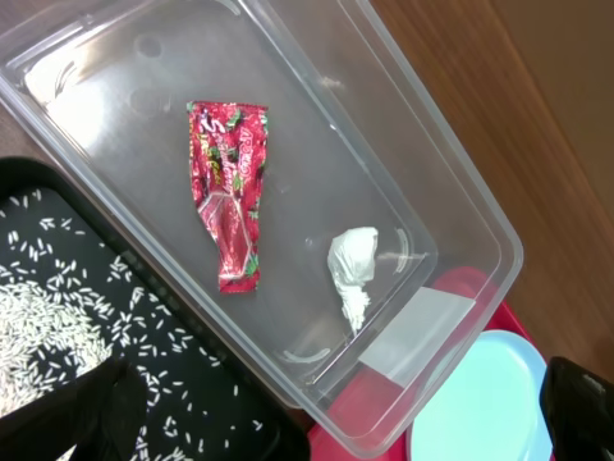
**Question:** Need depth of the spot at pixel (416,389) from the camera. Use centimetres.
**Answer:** 25.3cm

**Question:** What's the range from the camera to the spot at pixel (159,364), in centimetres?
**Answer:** 29.2cm

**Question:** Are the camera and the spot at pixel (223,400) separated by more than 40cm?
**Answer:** no

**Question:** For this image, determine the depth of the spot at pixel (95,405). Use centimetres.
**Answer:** 8.1cm

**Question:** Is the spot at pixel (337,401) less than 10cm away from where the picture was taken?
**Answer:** no

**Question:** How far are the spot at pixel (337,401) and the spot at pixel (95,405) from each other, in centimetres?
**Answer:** 26.3cm

